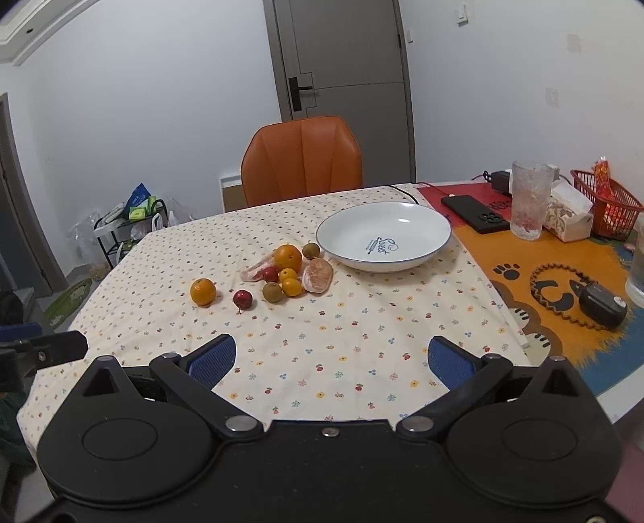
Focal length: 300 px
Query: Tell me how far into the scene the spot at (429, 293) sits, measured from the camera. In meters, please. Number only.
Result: 0.368
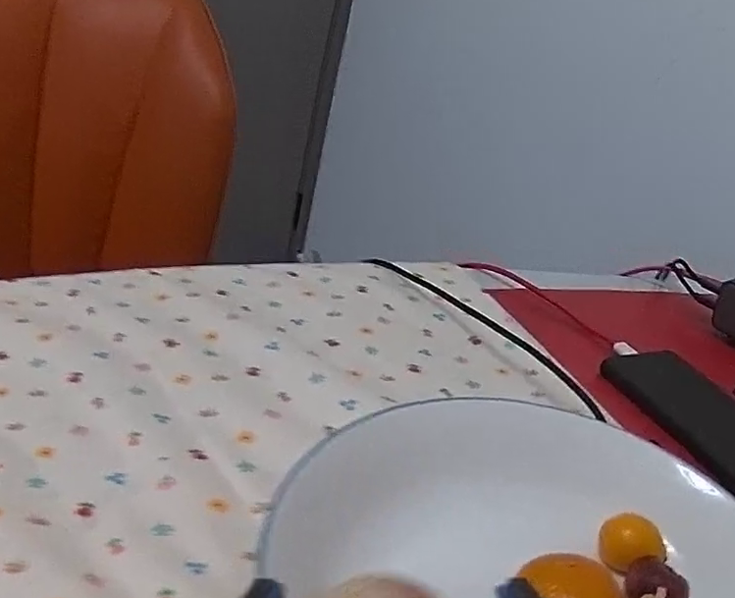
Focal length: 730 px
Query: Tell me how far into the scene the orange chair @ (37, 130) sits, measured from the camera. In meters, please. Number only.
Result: 0.817
